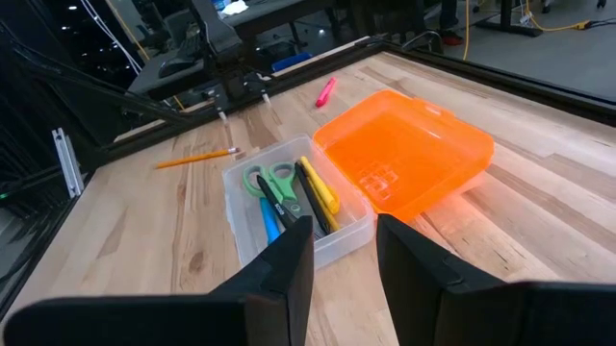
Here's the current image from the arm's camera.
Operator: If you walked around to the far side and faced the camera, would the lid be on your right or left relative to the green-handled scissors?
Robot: Left.
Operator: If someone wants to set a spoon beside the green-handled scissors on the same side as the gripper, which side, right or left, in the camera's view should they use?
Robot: Right.
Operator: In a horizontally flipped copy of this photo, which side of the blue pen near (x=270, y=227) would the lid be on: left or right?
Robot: Left.
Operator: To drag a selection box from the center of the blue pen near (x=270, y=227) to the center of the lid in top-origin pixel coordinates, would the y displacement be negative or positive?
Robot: Negative.
